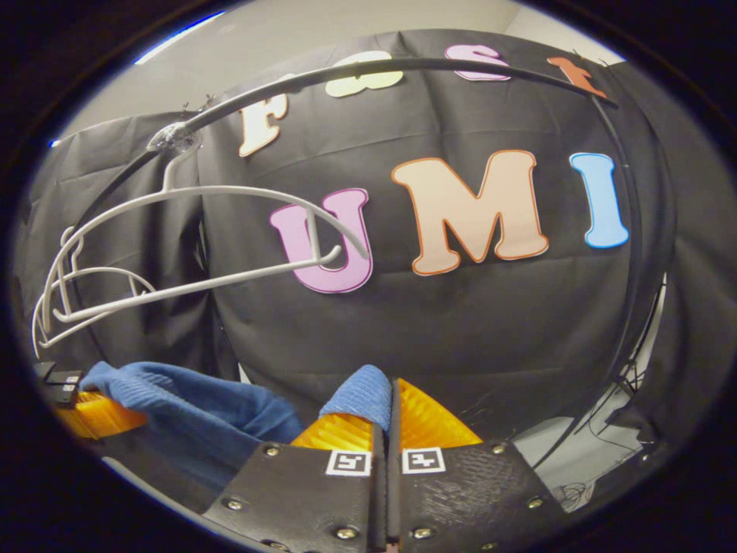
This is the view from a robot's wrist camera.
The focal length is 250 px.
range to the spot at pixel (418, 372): 647 millimeters
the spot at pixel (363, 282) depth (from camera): 629 millimeters
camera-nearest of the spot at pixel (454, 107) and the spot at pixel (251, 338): the spot at pixel (454, 107)
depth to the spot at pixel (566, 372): 518 millimeters
